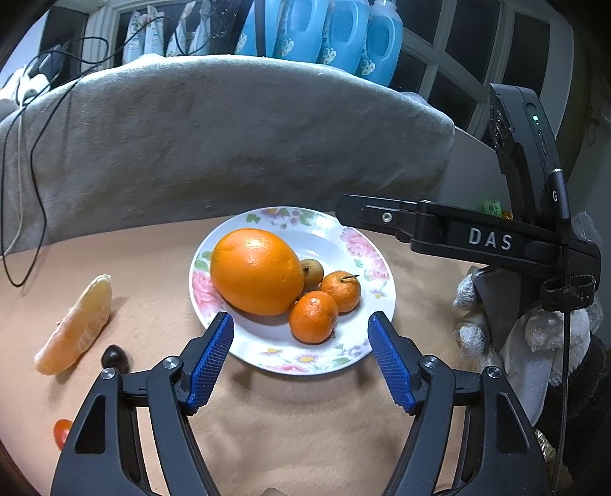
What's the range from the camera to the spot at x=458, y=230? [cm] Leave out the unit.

8.3

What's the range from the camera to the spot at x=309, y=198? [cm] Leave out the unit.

30.4

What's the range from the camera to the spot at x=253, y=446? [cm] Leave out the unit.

11.5

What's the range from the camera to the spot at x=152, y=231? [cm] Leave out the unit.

23.4

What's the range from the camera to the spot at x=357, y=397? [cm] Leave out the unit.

15.2

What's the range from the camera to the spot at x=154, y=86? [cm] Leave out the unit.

13.8

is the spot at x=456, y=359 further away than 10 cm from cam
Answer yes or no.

yes

